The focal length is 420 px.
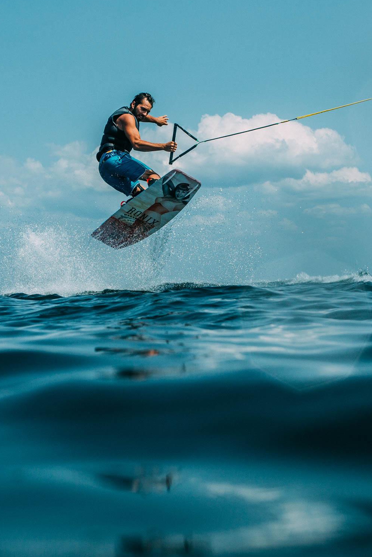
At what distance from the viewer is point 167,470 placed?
1.44 metres

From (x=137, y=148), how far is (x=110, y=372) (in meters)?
7.48

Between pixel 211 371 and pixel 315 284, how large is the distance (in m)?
8.31

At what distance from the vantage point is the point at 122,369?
2695mm

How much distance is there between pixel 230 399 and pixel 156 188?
748 centimetres

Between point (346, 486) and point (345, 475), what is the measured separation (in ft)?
0.22

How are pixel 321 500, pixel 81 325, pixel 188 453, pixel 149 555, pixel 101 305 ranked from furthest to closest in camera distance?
pixel 101 305 > pixel 81 325 > pixel 188 453 > pixel 321 500 > pixel 149 555

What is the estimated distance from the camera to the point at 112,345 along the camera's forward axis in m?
3.55

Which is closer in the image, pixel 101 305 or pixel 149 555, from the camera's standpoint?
pixel 149 555

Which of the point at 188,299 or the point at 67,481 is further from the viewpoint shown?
the point at 188,299

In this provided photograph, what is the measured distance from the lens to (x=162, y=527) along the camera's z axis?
1116mm

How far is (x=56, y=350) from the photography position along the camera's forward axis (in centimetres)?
339

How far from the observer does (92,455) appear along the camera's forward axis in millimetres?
1570

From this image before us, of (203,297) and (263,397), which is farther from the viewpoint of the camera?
(203,297)

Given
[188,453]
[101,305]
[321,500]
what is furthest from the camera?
[101,305]

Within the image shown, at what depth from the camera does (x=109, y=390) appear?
7.43ft

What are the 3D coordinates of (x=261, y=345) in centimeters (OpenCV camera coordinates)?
(58, 52, 327)

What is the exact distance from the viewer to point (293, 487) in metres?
1.29

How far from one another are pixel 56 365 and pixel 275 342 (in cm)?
166

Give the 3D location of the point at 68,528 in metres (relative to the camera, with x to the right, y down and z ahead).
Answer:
(-0.31, 0.66, 1.12)

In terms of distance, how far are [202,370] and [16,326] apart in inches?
128

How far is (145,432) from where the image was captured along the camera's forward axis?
69.2 inches

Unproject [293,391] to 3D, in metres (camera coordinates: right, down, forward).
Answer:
(0.54, 0.57, 2.13)
